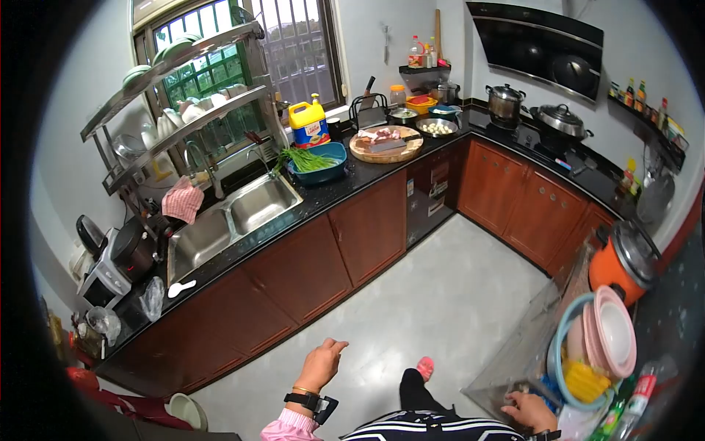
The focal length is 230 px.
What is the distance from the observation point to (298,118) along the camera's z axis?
1.053 m

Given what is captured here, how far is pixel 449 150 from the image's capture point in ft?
4.137

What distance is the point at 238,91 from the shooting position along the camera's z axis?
2.415ft

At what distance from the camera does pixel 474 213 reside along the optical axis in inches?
64.20

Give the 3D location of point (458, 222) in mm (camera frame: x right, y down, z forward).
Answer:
(668, 35, 1748)

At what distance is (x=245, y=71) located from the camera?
2.873 feet

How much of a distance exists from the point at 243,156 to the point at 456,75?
5.518 feet

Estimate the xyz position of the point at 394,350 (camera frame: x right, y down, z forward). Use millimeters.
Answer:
(109, 752, 1127)

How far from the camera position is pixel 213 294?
29.00 inches

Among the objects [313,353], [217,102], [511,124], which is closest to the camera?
[313,353]

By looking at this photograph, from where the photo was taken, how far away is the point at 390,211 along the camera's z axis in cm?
121.5

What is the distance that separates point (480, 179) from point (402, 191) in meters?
0.650

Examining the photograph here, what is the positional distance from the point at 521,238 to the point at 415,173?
88.0cm

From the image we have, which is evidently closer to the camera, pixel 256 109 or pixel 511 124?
pixel 256 109

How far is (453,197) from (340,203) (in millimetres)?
1076

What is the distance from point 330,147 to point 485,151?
3.161 ft

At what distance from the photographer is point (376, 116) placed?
52.58 inches

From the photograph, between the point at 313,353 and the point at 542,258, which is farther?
the point at 542,258

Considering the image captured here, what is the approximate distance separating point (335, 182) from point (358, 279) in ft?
2.134

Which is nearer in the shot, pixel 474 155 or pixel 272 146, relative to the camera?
pixel 272 146

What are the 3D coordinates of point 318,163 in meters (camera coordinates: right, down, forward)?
(-0.265, -0.252, 1.007)

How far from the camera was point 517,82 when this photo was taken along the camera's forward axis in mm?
1358

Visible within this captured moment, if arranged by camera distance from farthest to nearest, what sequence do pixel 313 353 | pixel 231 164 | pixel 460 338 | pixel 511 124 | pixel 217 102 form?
1. pixel 511 124
2. pixel 460 338
3. pixel 231 164
4. pixel 217 102
5. pixel 313 353
